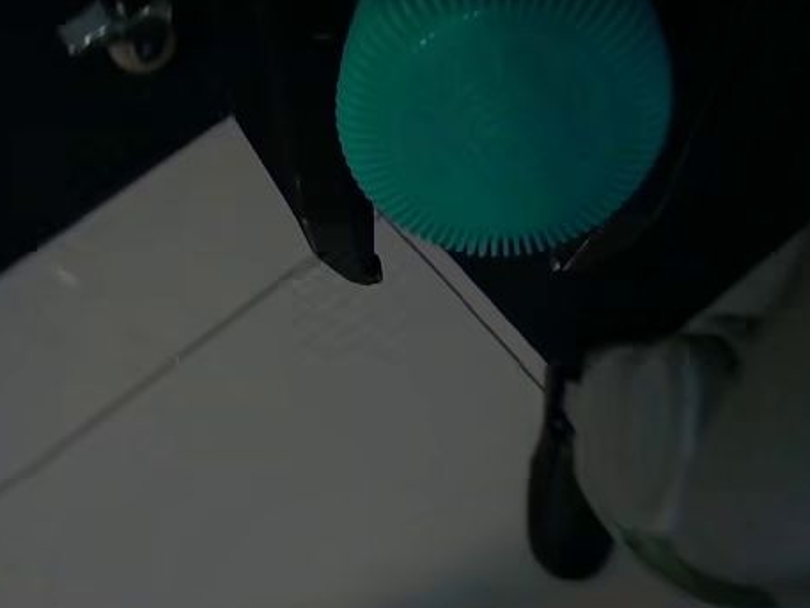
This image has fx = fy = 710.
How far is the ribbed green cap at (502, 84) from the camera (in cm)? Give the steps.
Actual size ≈ 3.1 cm
Endpoints: (337, 84), (672, 84)
Apparent size = 672 - 337 = 335 px
Distance = focal length · actual size / apparent size = 710 · 3.1 / 335 = 6.6 cm
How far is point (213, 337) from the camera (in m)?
0.687
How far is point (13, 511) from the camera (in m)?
0.661
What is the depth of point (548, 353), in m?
0.648
